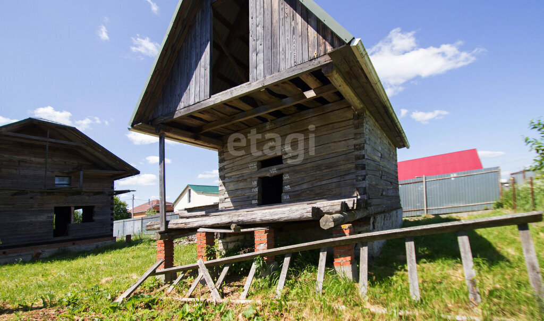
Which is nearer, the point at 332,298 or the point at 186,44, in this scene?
the point at 332,298

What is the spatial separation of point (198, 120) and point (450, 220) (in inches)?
405

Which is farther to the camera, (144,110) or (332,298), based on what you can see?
(144,110)

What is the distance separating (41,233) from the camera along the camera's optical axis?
14.2 m

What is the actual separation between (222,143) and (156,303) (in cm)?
516

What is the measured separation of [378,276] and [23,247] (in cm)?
1606

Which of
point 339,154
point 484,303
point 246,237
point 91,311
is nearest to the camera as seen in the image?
point 484,303

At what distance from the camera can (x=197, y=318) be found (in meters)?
4.18

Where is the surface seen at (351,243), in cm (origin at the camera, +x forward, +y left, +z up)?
(421, -117, -123)

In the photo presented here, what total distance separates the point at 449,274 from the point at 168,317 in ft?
15.1

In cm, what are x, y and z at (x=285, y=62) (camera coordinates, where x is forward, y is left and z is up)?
(561, -27, 193)

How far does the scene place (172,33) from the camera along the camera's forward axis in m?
7.43

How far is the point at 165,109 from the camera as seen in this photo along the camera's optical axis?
755 cm

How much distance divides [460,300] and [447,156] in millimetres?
25186

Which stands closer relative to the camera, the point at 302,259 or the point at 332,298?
the point at 332,298

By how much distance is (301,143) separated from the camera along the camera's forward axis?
7.47 metres

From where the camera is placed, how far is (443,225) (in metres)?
3.29

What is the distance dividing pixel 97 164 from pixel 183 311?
1534 cm

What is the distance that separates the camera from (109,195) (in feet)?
56.1

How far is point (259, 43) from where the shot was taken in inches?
242

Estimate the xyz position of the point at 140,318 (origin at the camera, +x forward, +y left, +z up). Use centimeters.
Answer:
(442, 204, -245)

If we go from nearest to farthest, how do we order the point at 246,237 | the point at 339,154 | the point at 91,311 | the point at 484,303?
the point at 484,303, the point at 91,311, the point at 339,154, the point at 246,237

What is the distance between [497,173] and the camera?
13.6 m
